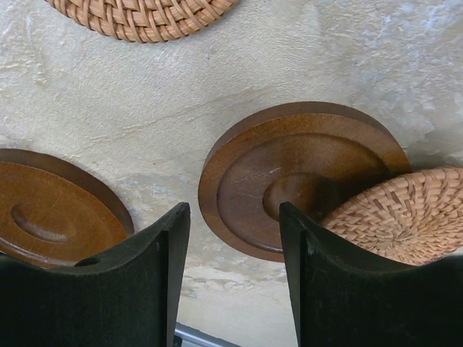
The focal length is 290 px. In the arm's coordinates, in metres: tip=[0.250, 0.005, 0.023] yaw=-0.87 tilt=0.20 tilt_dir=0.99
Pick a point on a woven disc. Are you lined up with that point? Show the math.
Woven disc: pixel (140, 21)
Where the gripper would land: (234, 198)
Offset right in the picture ≈ -0.034 m
Offset up in the picture ≈ 0.086 m
Picture right, in the arm's axes = (cos(yaw), sin(yaw)) = (cos(-0.87), sin(-0.87)) = (0.645, -0.764)
Picture up, in the arm's axes = (-sin(yaw), cos(yaw)) = (0.764, 0.645)
Move = offset right * picture right + offset up * picture up = -0.034 * (0.645, -0.764) + 0.086 * (0.764, 0.645) = (0.044, 0.081) m
Goal = tip + move = (0.250, 0.005) + (0.044, 0.081) = (0.294, 0.086) m
Length of the move = sqrt(0.044^2 + 0.081^2) = 0.092 m
Lined up (within 0.02 m)? 0.092 >= 0.02, so no
